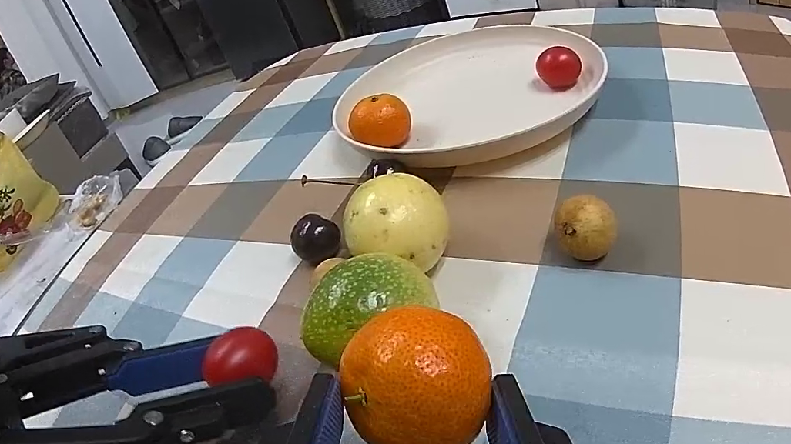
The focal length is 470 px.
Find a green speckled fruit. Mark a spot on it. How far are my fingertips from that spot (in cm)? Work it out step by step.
Where the fingertips would meet: at (417, 403), depth: about 12.9 cm
Green speckled fruit: at (362, 287), depth: about 19.4 cm
Ahead = object depth - fingertip depth = 19.4 - 12.9 = 6.5 cm
Right of the fingertips: about -2.2 cm
Down from the fingertips: about -3.1 cm
Distance = sqrt(ahead^2 + right^2 + down^2) = sqrt(6.5^2 + (-2.2)^2 + (-3.1)^2) = 7.5 cm
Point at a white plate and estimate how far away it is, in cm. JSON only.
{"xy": [474, 93], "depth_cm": 39.3}
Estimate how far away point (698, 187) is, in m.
0.246
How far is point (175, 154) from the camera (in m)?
0.552
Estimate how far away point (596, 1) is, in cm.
160.0
